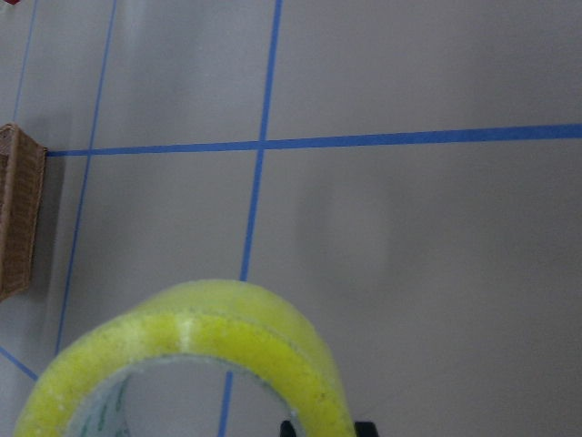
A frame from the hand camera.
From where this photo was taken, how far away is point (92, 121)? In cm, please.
73.0
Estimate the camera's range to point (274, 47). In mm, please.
475
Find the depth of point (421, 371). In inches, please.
12.8
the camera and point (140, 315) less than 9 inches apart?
Yes.
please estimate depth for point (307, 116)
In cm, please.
43.1
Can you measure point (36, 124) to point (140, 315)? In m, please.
0.946
